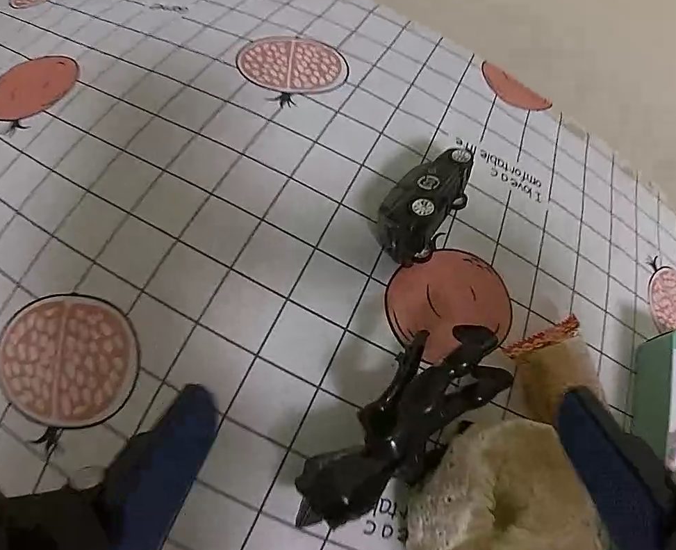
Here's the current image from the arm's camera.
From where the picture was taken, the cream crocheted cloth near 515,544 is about 12.6 centimetres away.
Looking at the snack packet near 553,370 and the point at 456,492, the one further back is the snack packet near 553,370.
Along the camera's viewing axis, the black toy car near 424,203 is 18.8 centimetres out.
